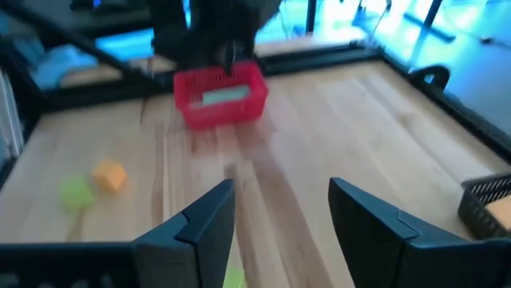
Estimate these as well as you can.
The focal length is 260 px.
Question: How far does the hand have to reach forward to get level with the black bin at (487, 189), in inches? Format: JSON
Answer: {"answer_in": 7.0}

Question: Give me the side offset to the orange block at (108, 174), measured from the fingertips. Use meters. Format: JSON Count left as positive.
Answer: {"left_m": 0.216}

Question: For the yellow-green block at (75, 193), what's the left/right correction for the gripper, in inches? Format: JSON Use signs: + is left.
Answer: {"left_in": 10.0}

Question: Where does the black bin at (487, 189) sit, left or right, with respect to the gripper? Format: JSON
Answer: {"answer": "right"}

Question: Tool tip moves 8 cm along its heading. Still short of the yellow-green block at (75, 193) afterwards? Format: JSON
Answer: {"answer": true}

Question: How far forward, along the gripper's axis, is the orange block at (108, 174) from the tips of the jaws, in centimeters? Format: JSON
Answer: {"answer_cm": 21.4}

